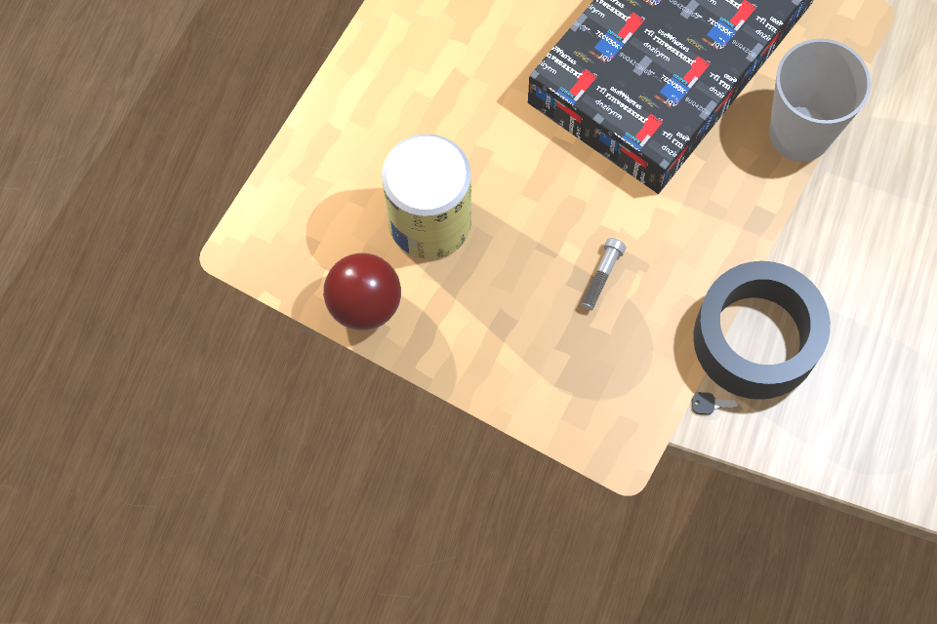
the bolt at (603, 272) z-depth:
4.6ft
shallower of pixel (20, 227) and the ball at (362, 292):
the ball at (362, 292)
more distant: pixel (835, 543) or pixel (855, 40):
pixel (835, 543)
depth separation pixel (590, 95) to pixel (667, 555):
2.0ft
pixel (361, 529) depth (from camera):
6.7ft
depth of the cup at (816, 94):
4.7ft
